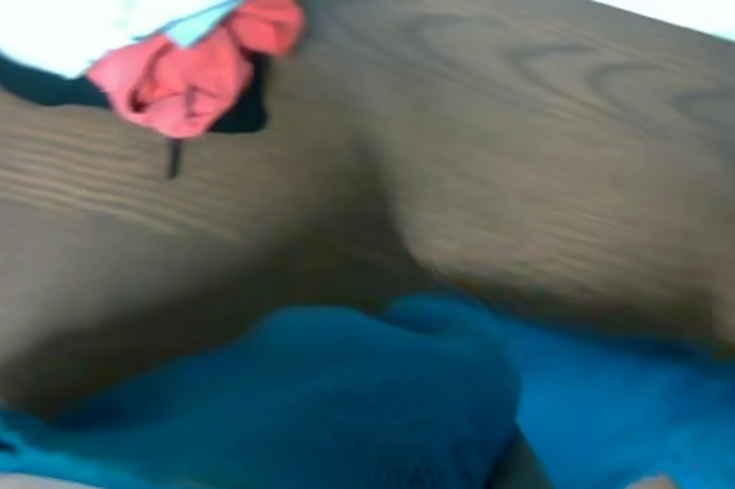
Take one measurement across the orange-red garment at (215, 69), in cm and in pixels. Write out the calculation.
Physical size ≈ 13.8 cm
Edges: (115, 109), (296, 37)
Size in the image = sqrt((296 - 115)^2 + (109 - 37)^2) = 195 px
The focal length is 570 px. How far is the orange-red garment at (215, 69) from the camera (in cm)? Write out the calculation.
Distance from the camera = focal length * physical size / size in the image = 570 * 13.8 / 195 = 40.3 cm
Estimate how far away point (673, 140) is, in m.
0.61
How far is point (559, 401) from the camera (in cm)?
45.3
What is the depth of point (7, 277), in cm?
42.5
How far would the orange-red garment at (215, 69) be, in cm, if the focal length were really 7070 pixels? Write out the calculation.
Distance from the camera = focal length * physical size / size in the image = 7070 * 13.8 / 195 = 500.3 cm
